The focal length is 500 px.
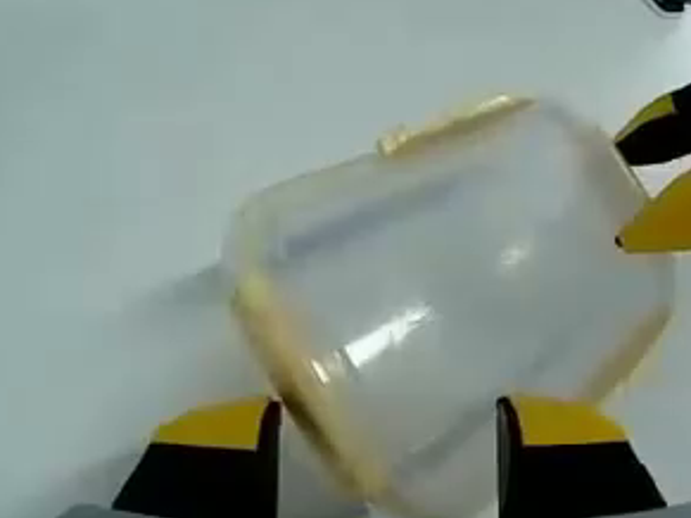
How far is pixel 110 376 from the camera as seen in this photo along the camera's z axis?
166mm

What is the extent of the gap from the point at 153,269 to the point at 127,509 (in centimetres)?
12.6

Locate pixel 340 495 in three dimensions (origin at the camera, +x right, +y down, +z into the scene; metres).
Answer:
(-0.004, 0.090, 0.177)

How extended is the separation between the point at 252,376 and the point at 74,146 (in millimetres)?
121

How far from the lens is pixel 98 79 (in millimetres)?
207

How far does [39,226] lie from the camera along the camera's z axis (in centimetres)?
17.4

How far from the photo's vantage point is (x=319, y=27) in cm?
26.9

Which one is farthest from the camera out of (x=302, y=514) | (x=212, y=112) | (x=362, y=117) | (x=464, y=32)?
(x=464, y=32)

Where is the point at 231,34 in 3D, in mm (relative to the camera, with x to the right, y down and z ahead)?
(-63, -115, 244)

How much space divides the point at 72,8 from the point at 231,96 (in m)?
0.106

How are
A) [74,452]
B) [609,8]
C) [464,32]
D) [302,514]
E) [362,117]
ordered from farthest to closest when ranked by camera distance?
[609,8]
[464,32]
[362,117]
[302,514]
[74,452]

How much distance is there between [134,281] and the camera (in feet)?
0.597

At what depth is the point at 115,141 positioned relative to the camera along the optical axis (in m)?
0.200

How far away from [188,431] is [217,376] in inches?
3.33

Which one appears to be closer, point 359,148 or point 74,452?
point 74,452

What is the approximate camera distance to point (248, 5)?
0.256 m

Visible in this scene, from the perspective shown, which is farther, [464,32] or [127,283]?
[464,32]

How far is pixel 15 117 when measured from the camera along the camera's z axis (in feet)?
0.605

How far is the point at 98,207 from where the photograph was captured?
0.613 ft

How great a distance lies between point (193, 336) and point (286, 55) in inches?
6.08

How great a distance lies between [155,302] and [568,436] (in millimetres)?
148

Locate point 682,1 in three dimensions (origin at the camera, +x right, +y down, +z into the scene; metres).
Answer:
(0.480, -0.354, 0.531)

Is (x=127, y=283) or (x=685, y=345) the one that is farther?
(x=685, y=345)
